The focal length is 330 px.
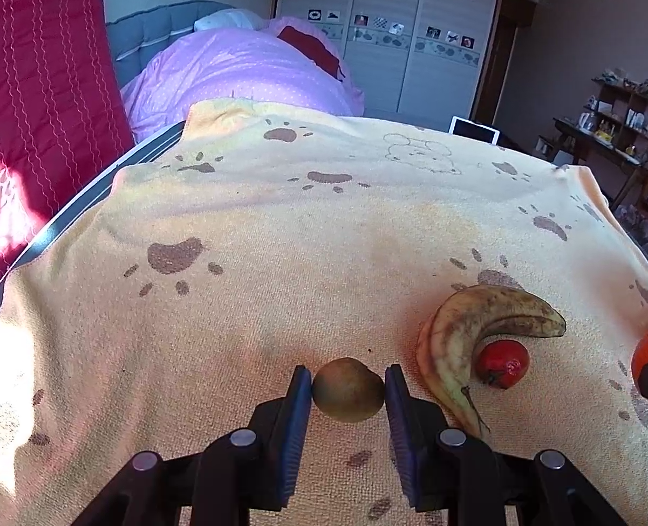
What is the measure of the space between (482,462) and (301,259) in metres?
0.175

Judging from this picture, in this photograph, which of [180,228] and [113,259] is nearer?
[113,259]

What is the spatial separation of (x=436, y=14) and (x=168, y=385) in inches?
155.40

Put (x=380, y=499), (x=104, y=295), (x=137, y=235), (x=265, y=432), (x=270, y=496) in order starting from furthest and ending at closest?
(x=137, y=235), (x=104, y=295), (x=380, y=499), (x=265, y=432), (x=270, y=496)

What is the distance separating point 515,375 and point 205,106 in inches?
17.89

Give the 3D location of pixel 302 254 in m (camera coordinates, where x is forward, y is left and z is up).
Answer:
(0.225, 0.015, 0.006)

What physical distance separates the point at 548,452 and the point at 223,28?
1.628m

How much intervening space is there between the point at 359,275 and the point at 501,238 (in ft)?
0.495

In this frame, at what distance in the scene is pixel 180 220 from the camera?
0.245 metres

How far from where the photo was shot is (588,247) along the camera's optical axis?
0.286 metres

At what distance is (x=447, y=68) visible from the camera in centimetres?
302.6

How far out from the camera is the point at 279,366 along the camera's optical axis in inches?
6.26

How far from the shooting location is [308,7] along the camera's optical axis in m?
2.840

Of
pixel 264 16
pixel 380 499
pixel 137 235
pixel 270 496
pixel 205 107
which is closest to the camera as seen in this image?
pixel 270 496

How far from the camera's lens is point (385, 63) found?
3.127 metres

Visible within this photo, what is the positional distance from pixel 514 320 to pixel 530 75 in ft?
16.608

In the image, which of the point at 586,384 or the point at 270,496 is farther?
the point at 586,384

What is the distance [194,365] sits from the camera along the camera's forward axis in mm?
153

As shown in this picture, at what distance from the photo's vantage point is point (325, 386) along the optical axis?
0.119 m

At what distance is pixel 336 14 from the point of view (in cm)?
286.3

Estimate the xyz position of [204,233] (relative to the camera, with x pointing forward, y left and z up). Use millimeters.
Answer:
(235, 89, 23)

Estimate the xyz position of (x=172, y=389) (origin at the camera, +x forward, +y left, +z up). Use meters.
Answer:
(0.140, 0.074, -0.059)

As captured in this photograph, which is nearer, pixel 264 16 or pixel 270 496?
pixel 270 496
